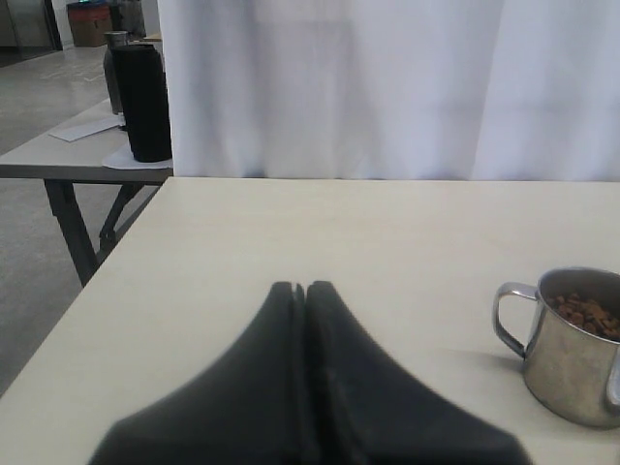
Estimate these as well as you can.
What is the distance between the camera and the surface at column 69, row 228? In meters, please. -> 0.821
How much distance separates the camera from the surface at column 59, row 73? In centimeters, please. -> 318.8
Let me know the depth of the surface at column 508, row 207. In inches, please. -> 23.7
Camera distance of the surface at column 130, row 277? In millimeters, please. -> 481
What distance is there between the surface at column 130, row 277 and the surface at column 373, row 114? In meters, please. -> 0.359
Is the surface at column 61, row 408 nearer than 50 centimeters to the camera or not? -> Yes
